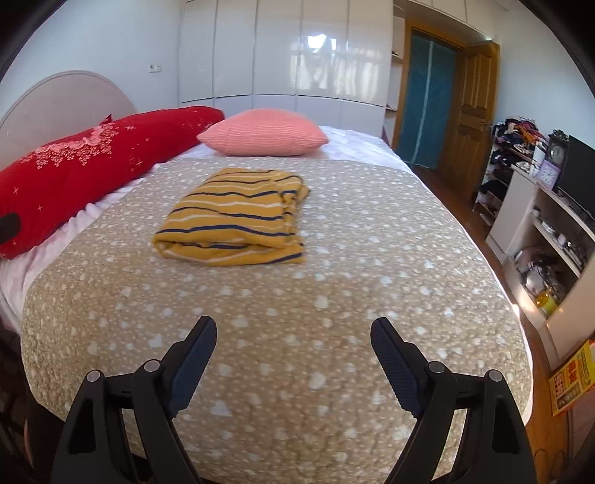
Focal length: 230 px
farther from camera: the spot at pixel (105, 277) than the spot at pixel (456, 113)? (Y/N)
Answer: N
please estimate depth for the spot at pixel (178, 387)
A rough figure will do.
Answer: About 0.06 m.
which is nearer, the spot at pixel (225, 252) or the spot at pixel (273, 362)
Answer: The nearer one is the spot at pixel (273, 362).
